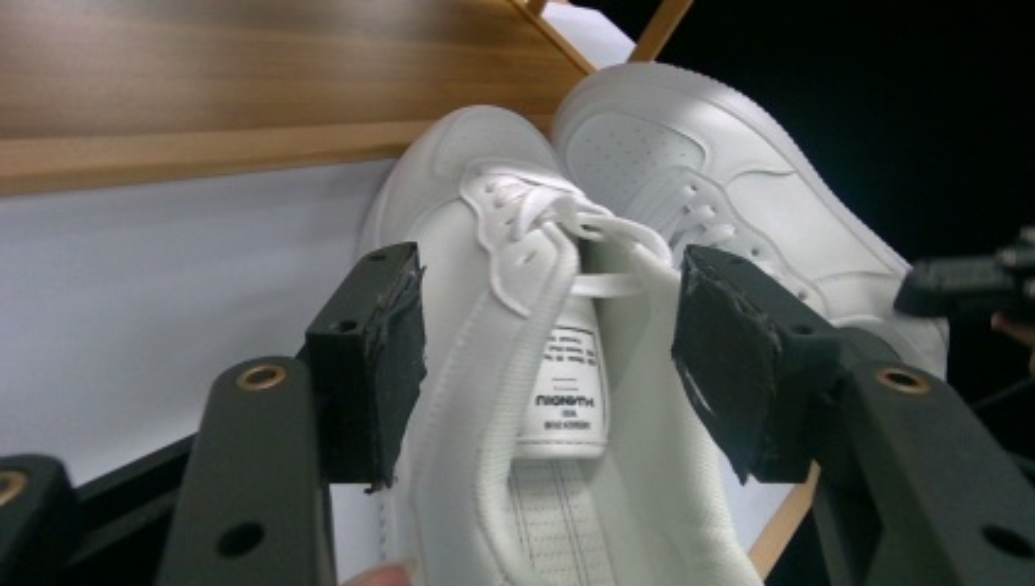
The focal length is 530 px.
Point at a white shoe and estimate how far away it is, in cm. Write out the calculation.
Position in the image: (674, 150)
Endpoints: (580, 83), (945, 348)
Apparent span = sqrt((945 - 580)**2 + (348 - 83)**2) = 451 px
Physical span ~ 24.8 cm
Depth = focal length * physical span / apparent span = 530 * 24.8 / 451 = 29.1 cm
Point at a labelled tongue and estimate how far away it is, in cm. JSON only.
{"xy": [565, 418], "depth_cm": 17.7}
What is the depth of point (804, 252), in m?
0.274
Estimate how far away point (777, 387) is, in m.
0.079
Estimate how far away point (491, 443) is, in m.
0.128
